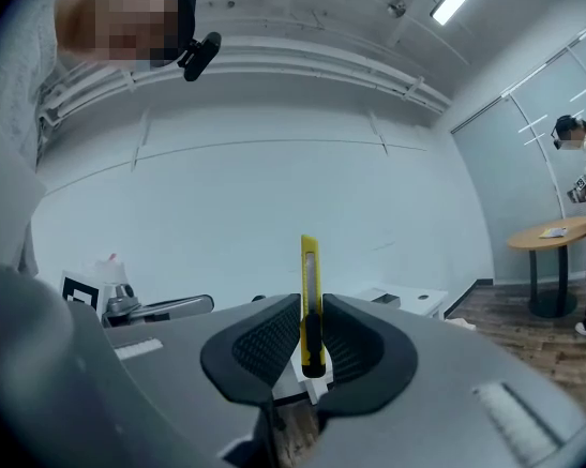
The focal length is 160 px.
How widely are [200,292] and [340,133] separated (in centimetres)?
184.7

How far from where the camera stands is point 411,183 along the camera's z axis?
145.2 centimetres

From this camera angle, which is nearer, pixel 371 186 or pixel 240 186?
pixel 240 186

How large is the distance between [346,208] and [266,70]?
1.420m

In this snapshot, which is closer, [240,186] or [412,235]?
[240,186]

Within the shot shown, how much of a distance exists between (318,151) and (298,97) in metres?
0.763

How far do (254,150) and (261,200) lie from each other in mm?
460

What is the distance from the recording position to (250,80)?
1.351m

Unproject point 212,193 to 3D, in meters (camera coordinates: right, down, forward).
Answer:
(-0.609, -0.294, 1.133)

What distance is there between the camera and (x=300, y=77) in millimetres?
1473

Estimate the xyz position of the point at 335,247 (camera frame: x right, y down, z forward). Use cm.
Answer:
(32.8, 11.1, 121.2)

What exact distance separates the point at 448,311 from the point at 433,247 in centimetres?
79.5

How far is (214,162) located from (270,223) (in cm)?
68.1

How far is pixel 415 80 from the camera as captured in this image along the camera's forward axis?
101.4cm

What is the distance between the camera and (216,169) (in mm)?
1163

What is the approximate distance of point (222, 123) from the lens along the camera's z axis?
122.4 cm

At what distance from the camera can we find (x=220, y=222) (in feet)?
3.656

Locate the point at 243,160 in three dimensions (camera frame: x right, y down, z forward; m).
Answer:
(-0.411, -0.590, 1.207)

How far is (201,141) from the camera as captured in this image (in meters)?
1.172

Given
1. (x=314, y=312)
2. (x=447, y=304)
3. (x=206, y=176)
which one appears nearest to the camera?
(x=314, y=312)

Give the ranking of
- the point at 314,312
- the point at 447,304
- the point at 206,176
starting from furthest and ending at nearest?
the point at 447,304 > the point at 206,176 > the point at 314,312

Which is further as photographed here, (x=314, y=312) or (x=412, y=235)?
(x=412, y=235)

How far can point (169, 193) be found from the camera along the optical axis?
108.0 cm
